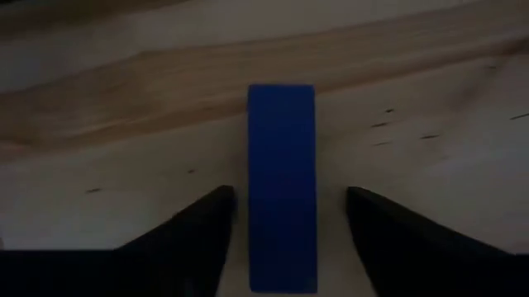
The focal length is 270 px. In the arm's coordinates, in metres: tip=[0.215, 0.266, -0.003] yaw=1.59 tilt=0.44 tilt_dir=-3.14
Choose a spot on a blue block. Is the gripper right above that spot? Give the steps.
Blue block: at (281, 186)
Where the gripper would land: (290, 197)
Gap right in the image ≈ -0.005 m
Gap up in the image ≈ 0.006 m
Image right, in the arm's axes = (cos(yaw), sin(yaw)) = (cos(1.59), sin(1.59)) = (-0.019, 1.000)
Image up, in the arm's axes = (-sin(yaw), cos(yaw)) = (-1.000, -0.019)
Move = gap right × image right + gap up × image up = -0.005 × (-0.019, 1.000) + 0.006 × (-1.000, -0.019) = (-0.006, -0.005) m
New position = tip + move = (0.215, 0.266) + (-0.006, -0.005) = (0.209, 0.261) m
Distance to move = √((-0.006)² + (-0.005)²) = 0.008 m
Lined up (within 0.02 m)? 0.008 < 0.02, so yes
